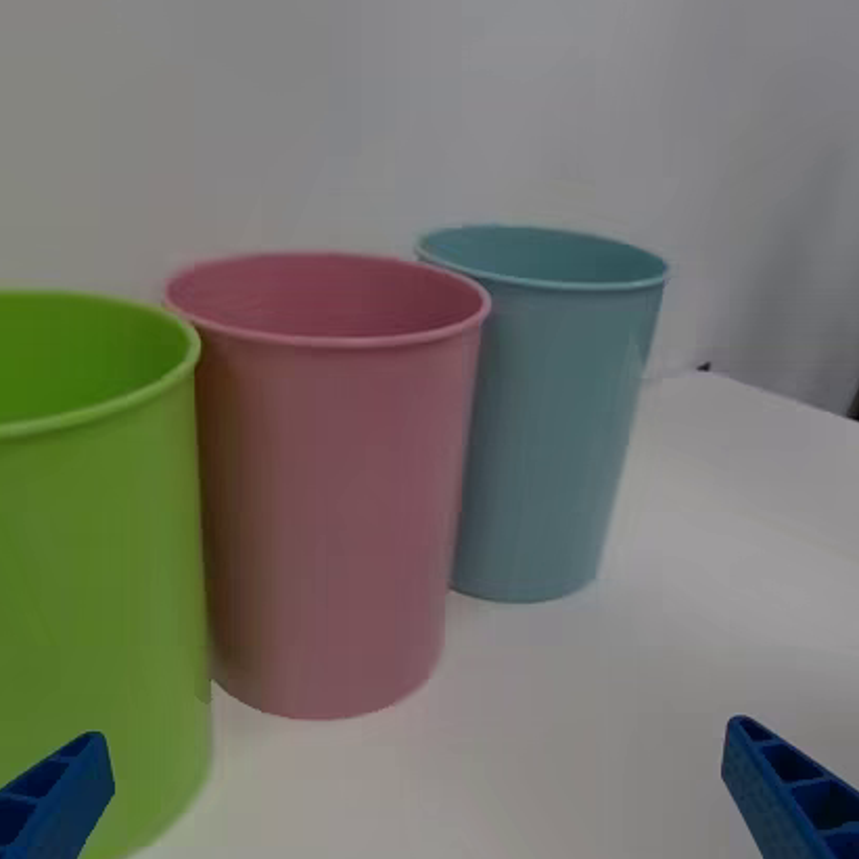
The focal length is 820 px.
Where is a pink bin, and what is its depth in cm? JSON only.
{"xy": [333, 431], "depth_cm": 36.9}
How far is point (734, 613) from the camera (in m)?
0.576
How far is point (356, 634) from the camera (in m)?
0.437
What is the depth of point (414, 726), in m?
0.463
